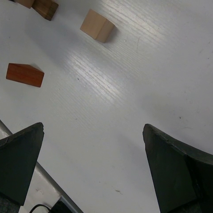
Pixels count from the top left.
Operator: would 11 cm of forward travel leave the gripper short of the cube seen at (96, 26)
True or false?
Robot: true
